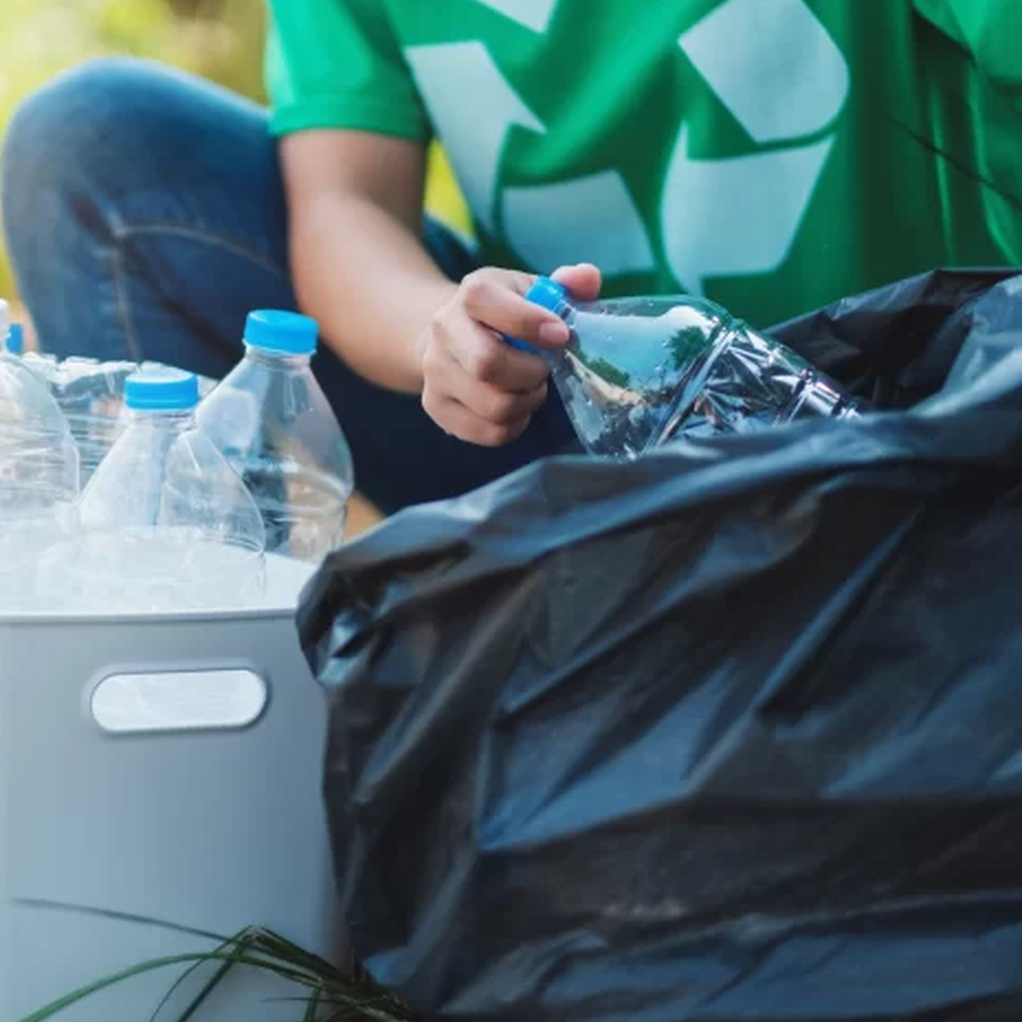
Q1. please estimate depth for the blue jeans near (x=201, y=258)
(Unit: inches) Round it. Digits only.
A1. 59

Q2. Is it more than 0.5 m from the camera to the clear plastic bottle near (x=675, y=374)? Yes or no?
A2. yes

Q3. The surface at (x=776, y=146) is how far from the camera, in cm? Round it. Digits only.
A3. 133

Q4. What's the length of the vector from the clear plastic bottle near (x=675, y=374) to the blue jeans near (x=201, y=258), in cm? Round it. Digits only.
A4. 37

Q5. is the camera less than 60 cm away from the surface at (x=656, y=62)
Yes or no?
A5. no

